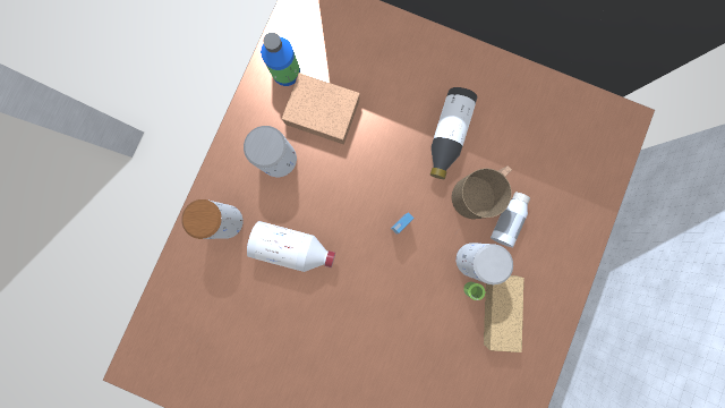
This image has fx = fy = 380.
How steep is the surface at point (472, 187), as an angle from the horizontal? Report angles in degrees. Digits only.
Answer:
0
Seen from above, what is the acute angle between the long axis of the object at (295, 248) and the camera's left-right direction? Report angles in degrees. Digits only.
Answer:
15
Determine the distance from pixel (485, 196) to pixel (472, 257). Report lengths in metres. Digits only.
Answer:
0.168
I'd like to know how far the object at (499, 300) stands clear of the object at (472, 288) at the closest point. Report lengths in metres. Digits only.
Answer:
0.012
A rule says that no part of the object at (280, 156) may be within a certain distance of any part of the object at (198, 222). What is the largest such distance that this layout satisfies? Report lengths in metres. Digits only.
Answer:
0.089
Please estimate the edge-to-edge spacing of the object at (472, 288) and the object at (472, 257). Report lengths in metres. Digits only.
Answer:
0.008
